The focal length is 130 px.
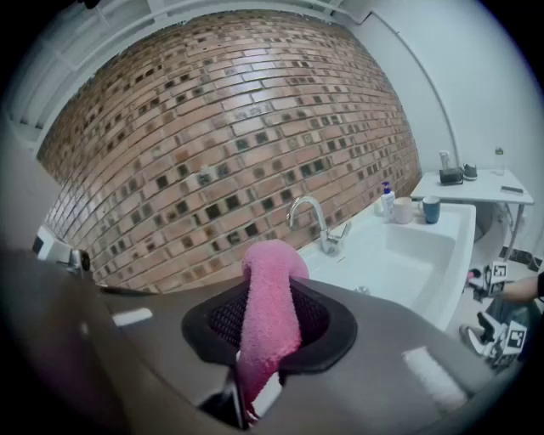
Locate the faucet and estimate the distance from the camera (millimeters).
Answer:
(328, 241), 452 millimeters

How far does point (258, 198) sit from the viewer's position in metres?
0.458

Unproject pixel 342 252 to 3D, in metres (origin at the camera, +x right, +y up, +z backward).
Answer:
(0.267, -0.146, -0.450)

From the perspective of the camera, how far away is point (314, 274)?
408 mm

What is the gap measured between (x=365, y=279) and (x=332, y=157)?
491 millimetres

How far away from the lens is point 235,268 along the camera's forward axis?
46.8 centimetres

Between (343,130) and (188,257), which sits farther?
(343,130)

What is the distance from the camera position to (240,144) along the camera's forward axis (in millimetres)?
417

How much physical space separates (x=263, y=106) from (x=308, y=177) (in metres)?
0.334

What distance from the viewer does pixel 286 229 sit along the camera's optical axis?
1.637ft

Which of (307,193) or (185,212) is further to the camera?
(307,193)

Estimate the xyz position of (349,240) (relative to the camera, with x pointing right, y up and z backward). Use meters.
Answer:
(0.323, -0.106, -0.486)

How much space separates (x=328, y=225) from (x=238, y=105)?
0.617m

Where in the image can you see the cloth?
(271, 297)

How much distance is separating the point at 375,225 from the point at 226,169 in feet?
2.176

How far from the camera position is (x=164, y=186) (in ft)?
1.215

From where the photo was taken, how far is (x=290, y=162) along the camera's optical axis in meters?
0.468

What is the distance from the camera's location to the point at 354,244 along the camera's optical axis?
0.459 m
